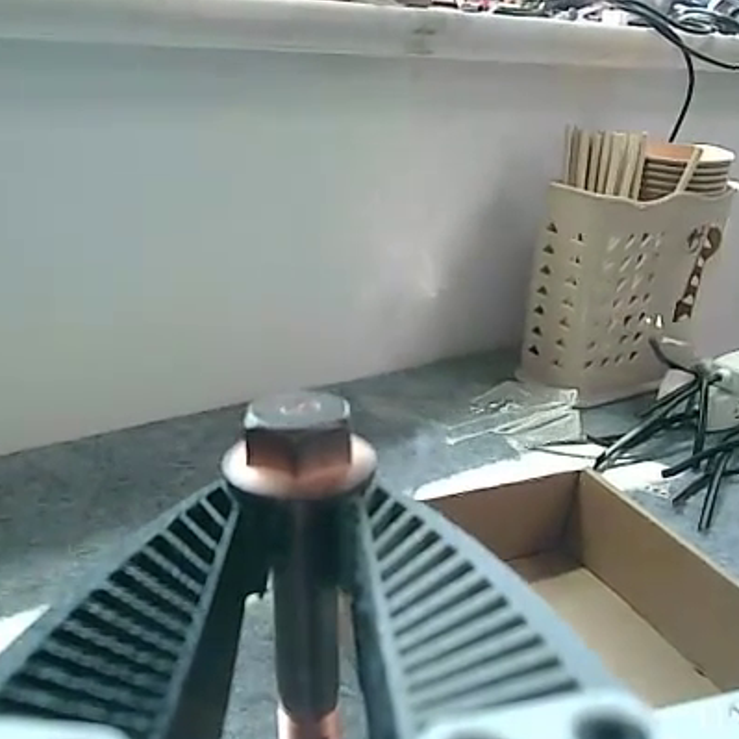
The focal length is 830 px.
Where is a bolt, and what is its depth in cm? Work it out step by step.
Location: (297, 430)
Edge pixels: (246, 438), (349, 431)
Size in the image = √((349 - 246)² + (438 - 431)²) = 103 px
Actual size ≈ 1.4 cm
Distance from the camera = focal length × actual size / size in the image = 830 × 1.4 / 103 = 11.3 cm
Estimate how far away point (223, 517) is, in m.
0.12
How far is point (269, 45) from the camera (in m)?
0.48
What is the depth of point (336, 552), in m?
0.11
